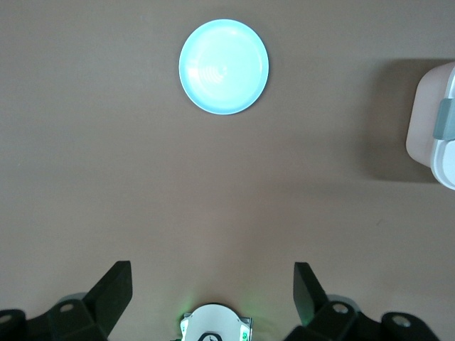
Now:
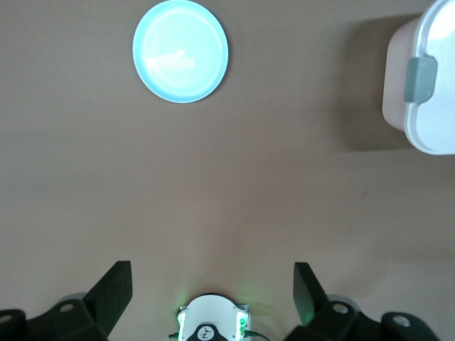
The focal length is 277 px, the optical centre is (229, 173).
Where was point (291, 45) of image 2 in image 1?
[327, 73]
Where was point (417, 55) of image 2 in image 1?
[450, 96]
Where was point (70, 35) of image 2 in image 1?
[122, 39]
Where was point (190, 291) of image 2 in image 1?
[195, 299]
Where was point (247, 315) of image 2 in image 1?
[249, 330]
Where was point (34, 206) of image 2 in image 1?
[57, 195]
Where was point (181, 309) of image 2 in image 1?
[185, 316]
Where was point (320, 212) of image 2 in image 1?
[335, 235]
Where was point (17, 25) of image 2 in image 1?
[75, 25]
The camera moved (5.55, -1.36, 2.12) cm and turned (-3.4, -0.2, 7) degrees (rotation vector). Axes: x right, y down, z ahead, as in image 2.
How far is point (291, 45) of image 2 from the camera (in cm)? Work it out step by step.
In image 1: (327, 73)
Lens distortion: small
With the camera's turn undone = (327, 73) rotated by (3.4, 0.2, -7) degrees = (316, 42)
Disparity in x = 316 - 291 = 25 px
Pixels from centre = 316 - 229 = 87 px
Depth = (focal length * move right - pixels from centre * move ahead) / disparity = (277 * 5.55 - 87 * 2.12) / 25 = (1537.35 - 184.44) / 25 = 1352.91 / 25 = 54.1 cm
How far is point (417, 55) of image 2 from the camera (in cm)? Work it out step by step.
In image 1: (450, 96)
Lens distortion: small
With the camera's turn undone = (450, 96) rotated by (3.4, 0.2, -7) degrees = (444, 50)
Disparity in x = 444 - 417 = 27 px
Pixels from centre = 444 - 229 = 215 px
Depth = (focal length * move right - pixels from centre * move ahead) / disparity = (277 * 5.55 - 215 * 2.12) / 27 = (1537.35 - 455.8) / 27 = 1081.55 / 27 = 40.1 cm
